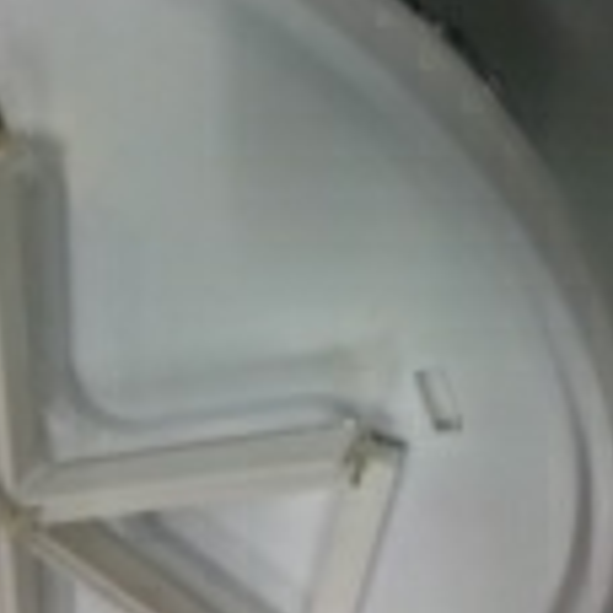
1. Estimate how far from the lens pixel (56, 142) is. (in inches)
Depth: 6.3 inches.
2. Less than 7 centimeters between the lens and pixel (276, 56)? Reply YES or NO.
NO
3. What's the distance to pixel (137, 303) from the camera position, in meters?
Pixel (137, 303) sits about 0.174 meters away.
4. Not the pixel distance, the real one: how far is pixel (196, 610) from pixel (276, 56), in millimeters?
Estimated: 134 millimeters.
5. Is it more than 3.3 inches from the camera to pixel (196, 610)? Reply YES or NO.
YES
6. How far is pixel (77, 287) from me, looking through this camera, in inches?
It's roughly 6.9 inches from the lens.
